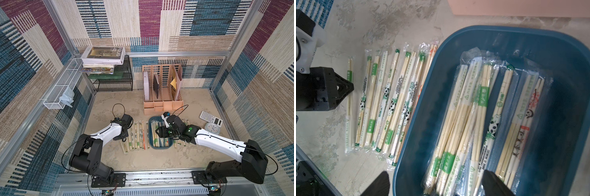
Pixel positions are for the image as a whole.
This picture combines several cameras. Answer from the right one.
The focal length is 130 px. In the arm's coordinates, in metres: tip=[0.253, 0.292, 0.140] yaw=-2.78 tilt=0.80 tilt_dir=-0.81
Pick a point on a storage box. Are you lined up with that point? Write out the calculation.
Storage box: at (579, 86)
Where the gripper would land if it went straight down: (465, 163)
Error right in the picture ~ 0.119 m
Error up in the picture ~ 0.075 m
Picture right, in the arm's axes = (cos(yaw), sin(yaw)) = (cos(-2.78), sin(-2.78)) = (-0.935, -0.354)
Picture up, in the arm's axes = (-sin(yaw), cos(yaw)) = (0.354, -0.935)
Move = error right * picture right + error up * picture up = 0.119 * (-0.935, -0.354) + 0.075 * (0.354, -0.935) = (-0.085, -0.112) m
Goal = tip + move = (0.253, 0.292) + (-0.085, -0.112) = (0.168, 0.180) m
Distance to move = sqrt((-0.085)**2 + (-0.112)**2) = 0.141 m
Lined up (within 0.02 m)? 0.141 >= 0.02, so no
